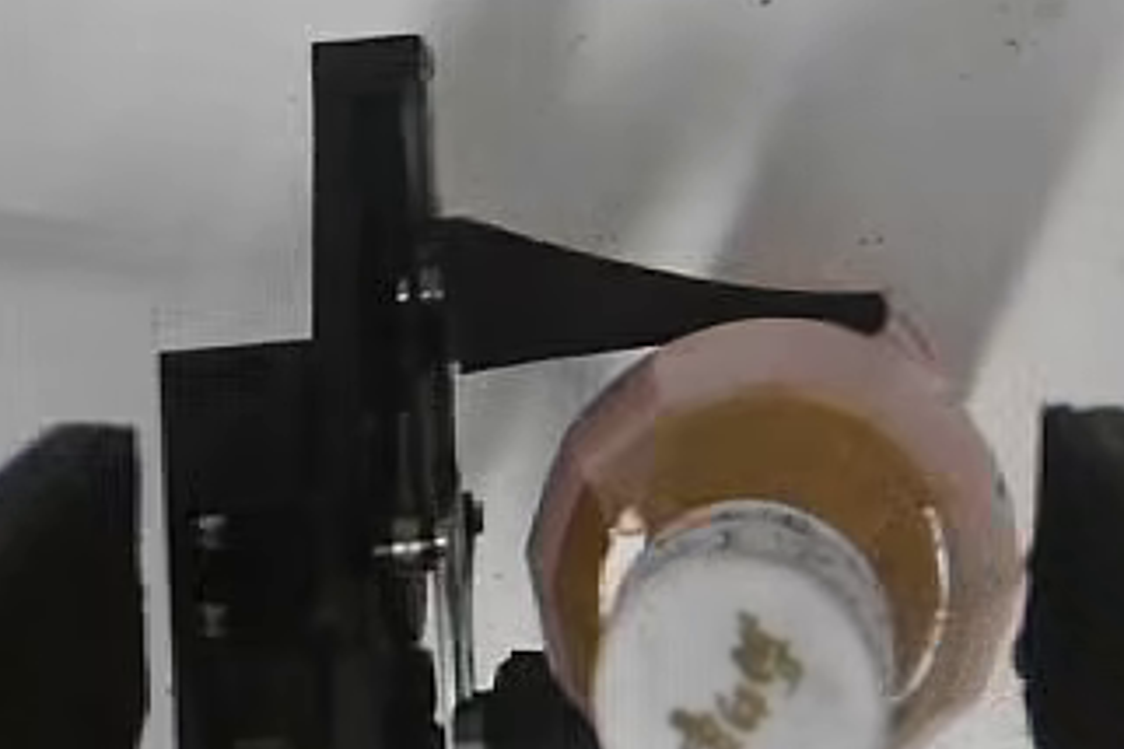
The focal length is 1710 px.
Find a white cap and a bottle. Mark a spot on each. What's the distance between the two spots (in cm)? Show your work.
White cap: at (744, 677), depth ~ 16.6 cm
Bottle: at (775, 547), depth ~ 17.0 cm
Difference across the image ~ 1.2 cm
Depth difference = 17.0 - 16.6 = 0.4 cm
Total distance = sqrt(difference across the image**2 + depth difference**2) = sqrt(1.2**2 + 0.4**2) = 1.3 cm
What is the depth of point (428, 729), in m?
0.271
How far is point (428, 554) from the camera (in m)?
0.250
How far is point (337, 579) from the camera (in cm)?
24.2
